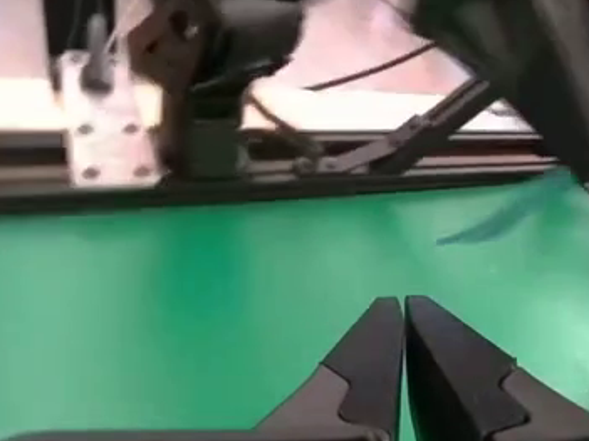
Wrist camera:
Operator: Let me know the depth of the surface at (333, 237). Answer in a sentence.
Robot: The camera sees the surface at (333, 237) at a depth of 377 millimeters.
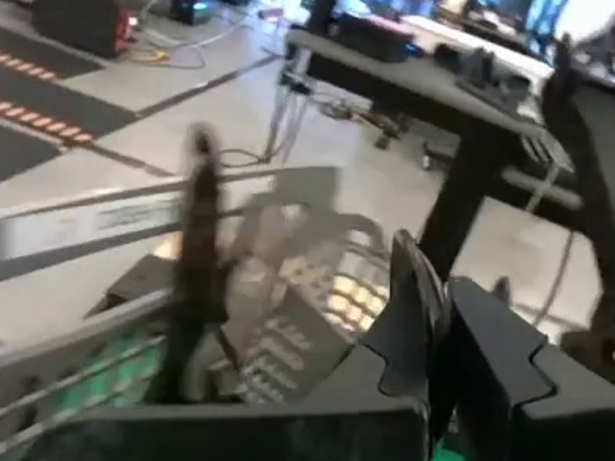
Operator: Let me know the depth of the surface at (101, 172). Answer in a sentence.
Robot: The camera sees the surface at (101, 172) at a depth of 2184 millimeters.
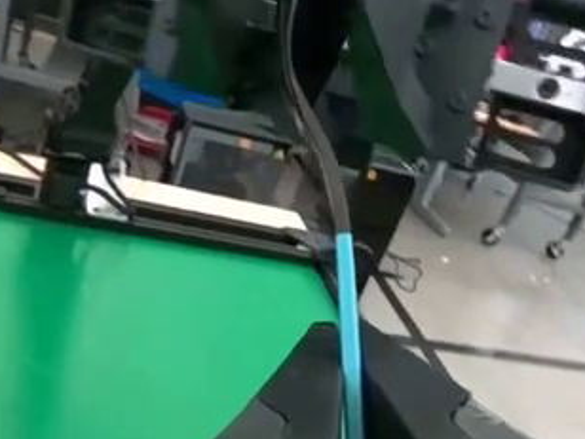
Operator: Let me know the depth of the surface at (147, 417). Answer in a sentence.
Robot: The camera sees the surface at (147, 417) at a depth of 528 millimeters.
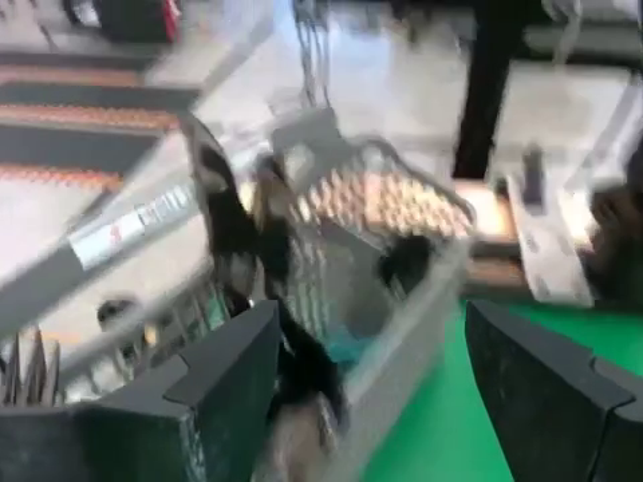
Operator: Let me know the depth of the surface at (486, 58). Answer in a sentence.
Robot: The camera sees the surface at (486, 58) at a depth of 756 millimeters.
